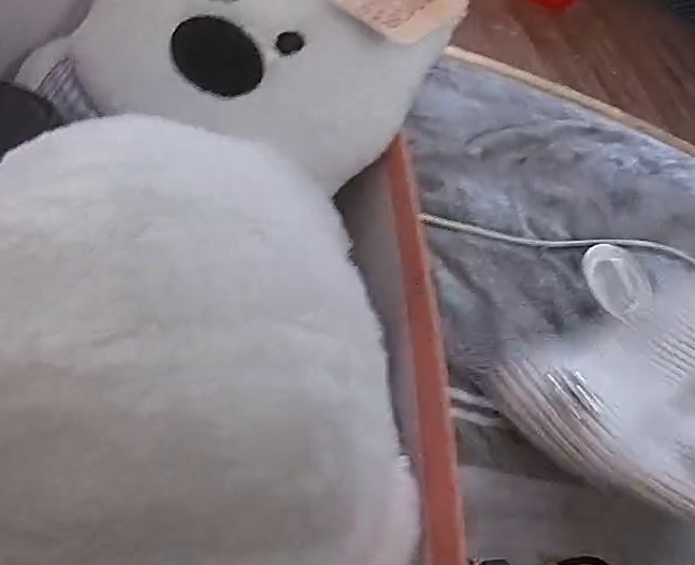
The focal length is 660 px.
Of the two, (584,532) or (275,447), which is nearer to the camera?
(275,447)

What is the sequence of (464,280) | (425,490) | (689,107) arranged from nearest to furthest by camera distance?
1. (425,490)
2. (464,280)
3. (689,107)

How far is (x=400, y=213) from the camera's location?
0.247 meters

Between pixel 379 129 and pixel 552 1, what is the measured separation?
191.5cm

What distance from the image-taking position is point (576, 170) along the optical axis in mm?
534

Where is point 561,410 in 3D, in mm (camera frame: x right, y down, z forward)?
(112, 62, 328)

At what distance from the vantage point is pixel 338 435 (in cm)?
14.5

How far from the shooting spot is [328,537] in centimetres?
14.4

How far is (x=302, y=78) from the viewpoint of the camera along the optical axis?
0.232 metres

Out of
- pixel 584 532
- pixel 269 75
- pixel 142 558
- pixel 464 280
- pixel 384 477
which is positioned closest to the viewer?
pixel 142 558

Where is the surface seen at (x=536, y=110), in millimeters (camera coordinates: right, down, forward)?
(173, -156, 570)

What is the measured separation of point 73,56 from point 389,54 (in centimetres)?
11.9

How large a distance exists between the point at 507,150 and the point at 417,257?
12.33 inches

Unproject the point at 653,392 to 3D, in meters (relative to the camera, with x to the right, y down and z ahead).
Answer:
(0.175, 0.055, 0.346)

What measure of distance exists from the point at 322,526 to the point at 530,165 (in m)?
0.427

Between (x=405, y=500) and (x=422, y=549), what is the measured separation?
0.063ft

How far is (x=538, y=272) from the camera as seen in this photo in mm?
446

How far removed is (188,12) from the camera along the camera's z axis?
0.744ft

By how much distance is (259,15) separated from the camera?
0.756 ft

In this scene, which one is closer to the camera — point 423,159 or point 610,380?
point 610,380

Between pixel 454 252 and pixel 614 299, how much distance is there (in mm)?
137

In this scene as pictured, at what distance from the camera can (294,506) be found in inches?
5.28

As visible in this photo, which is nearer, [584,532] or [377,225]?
[377,225]
